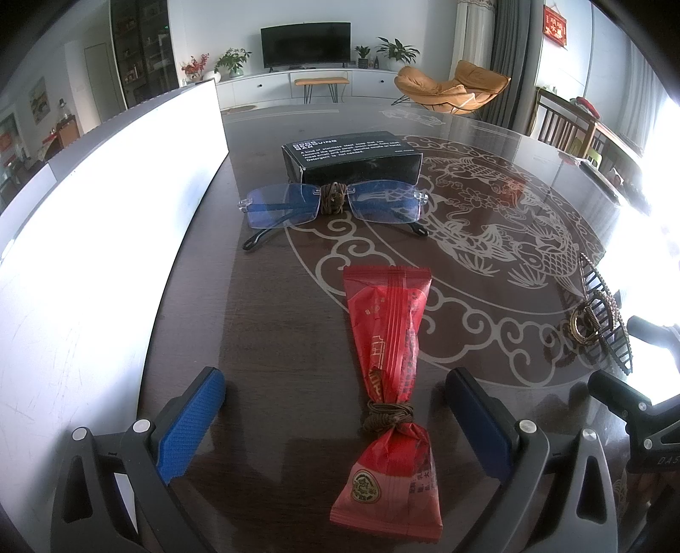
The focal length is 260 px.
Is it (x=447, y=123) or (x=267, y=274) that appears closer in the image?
(x=267, y=274)

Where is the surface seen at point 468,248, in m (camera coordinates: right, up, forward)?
(0.094, 0.032, 0.161)

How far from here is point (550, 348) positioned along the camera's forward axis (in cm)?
11.5

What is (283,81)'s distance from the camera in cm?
184.2

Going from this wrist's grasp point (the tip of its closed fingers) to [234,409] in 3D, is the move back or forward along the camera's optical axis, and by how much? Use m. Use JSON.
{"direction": "back", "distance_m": 0.028}

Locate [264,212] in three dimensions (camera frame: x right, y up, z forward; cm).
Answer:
(-4.4, 5.4, 15.9)

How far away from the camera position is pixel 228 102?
198.5cm

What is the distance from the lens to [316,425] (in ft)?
0.326

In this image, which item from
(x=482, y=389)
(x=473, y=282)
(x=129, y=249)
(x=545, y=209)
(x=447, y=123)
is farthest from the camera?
(x=447, y=123)

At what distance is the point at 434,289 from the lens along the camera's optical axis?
0.140 meters

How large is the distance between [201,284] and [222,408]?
7.7cm

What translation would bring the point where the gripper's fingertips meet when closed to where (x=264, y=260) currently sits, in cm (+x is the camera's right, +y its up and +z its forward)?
(-4.2, 5.6, 2.4)

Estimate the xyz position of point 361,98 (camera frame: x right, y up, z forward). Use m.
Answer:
(0.273, 1.867, 1.971)

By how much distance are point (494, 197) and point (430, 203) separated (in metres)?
0.082

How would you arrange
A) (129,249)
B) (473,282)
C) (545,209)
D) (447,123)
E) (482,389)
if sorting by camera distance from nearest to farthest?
(482,389) → (129,249) → (473,282) → (545,209) → (447,123)

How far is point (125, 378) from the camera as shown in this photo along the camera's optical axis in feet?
0.296

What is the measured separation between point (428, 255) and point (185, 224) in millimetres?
174

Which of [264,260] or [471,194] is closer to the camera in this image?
[264,260]

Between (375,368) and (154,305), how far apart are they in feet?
0.414

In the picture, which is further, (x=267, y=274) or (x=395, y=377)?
(x=267, y=274)

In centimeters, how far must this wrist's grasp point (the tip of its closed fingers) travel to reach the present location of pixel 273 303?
4.4

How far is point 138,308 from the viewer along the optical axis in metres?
0.110

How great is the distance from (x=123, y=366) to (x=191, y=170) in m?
0.157

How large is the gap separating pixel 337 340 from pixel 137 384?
0.106 m

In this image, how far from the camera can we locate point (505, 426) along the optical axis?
0.198 ft

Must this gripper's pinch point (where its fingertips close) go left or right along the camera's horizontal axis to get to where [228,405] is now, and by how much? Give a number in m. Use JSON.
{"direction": "left", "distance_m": 0.047}

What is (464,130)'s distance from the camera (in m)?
0.336
